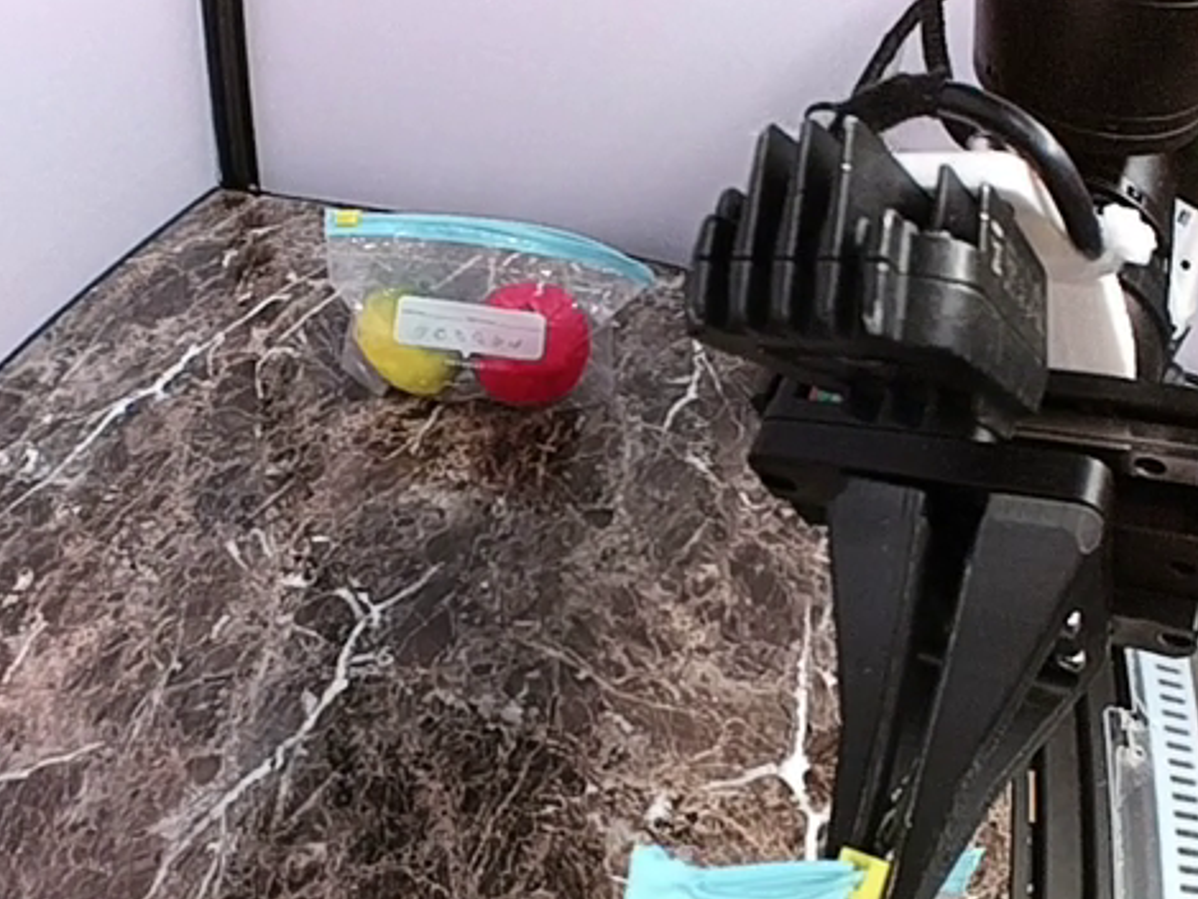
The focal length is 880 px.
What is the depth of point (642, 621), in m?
0.44
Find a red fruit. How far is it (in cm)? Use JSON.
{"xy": [527, 384], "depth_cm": 51.3}
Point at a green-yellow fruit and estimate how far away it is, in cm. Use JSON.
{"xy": [420, 371], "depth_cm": 50.6}
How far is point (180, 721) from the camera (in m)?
0.37
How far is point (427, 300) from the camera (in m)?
0.48
